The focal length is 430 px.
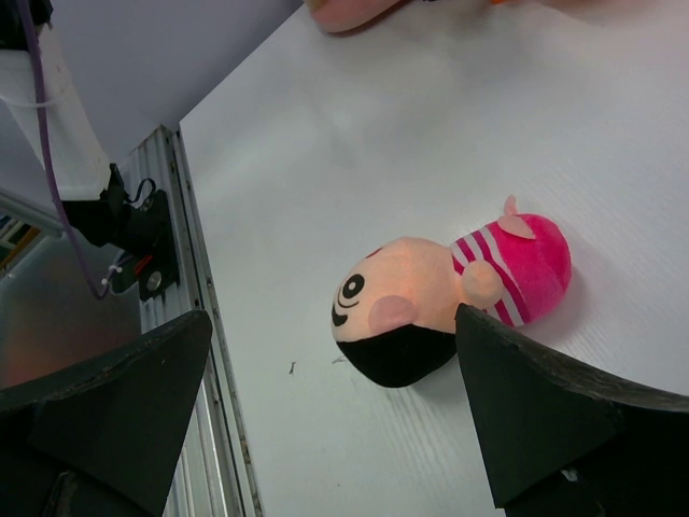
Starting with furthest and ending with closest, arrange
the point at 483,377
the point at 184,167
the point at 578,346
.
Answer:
the point at 184,167
the point at 578,346
the point at 483,377

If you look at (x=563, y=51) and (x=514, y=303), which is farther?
(x=563, y=51)

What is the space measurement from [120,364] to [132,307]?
0.572m

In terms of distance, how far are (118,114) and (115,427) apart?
83.1 cm

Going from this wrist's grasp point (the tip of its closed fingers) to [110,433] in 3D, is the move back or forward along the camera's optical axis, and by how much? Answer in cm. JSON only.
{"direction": "back", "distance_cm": 6.3}

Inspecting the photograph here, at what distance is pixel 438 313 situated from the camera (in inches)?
10.68

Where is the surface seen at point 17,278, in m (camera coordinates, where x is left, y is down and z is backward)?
(0.696, 0.036, -0.889)

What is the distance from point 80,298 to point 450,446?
2.148 ft

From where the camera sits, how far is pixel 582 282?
0.305 meters

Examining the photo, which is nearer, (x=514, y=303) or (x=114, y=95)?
(x=514, y=303)

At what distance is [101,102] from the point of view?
0.745m

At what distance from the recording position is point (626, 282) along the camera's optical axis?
29.1 cm

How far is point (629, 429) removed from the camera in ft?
0.190

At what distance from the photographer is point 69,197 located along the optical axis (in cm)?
51.0

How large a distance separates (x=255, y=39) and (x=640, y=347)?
0.746 meters

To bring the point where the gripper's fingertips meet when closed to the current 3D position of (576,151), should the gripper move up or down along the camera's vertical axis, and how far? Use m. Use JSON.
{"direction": "up", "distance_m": 0.110}

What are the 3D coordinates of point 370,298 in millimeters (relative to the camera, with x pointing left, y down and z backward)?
(-16, 24, -277)

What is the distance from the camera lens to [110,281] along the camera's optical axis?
66.1cm

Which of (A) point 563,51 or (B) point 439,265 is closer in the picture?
(B) point 439,265

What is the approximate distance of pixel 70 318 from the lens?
2.273 ft

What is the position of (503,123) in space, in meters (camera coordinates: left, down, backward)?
(-0.148, -0.130, -0.400)

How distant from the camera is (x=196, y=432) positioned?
44.2cm

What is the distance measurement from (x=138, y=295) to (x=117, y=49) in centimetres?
41.7

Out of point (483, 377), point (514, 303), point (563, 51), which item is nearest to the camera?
point (483, 377)

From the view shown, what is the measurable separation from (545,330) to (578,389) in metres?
0.254

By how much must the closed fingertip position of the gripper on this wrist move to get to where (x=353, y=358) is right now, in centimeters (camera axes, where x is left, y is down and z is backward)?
(-1.0, 4.7, -14.2)

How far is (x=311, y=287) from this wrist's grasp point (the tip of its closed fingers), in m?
0.294
